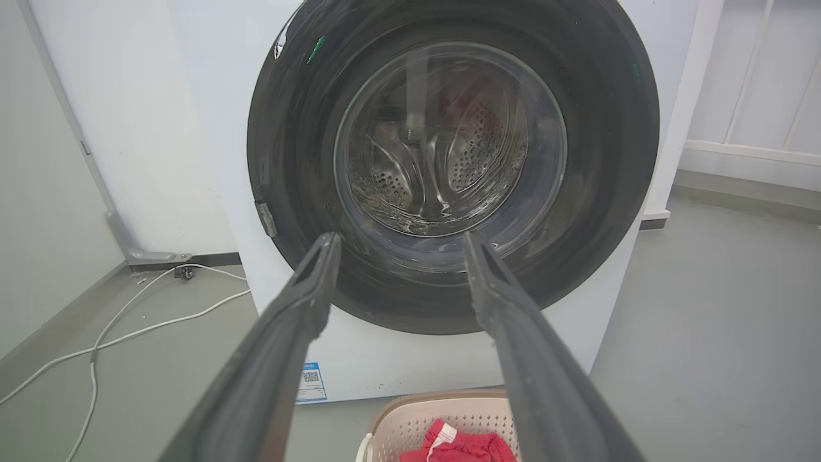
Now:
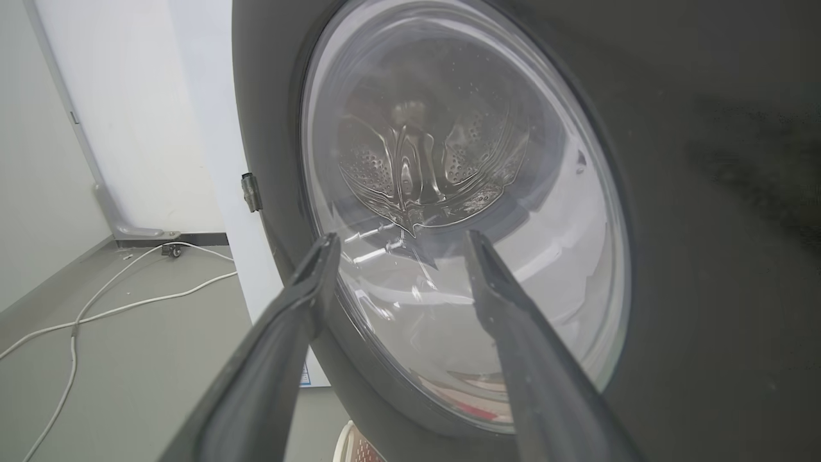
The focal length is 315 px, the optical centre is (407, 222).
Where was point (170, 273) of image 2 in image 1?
[183, 295]
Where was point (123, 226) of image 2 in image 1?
[136, 251]
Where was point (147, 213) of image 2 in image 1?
[159, 238]
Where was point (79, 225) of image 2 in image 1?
[93, 253]
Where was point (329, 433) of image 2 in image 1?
[348, 447]
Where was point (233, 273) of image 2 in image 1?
[247, 291]
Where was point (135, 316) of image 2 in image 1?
[151, 339]
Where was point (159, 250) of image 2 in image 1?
[172, 273]
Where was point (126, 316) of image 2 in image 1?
[143, 339]
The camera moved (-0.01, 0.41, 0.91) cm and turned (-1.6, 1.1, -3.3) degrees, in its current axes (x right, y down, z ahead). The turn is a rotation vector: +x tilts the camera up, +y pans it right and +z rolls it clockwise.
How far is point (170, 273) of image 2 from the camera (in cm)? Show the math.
In image 1: (183, 295)
Lens distortion: small
Corrected for the turn = (183, 295) rotated by (1.6, -1.1, 3.3) degrees = (171, 273)
Shift in x = 171 - 170 = 1 px, too small to triangulate
Estimated depth ≈ 98.6 cm
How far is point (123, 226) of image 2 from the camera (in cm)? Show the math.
In image 1: (136, 251)
Lens distortion: too large to triangulate
Estimated depth ≈ 104.9 cm
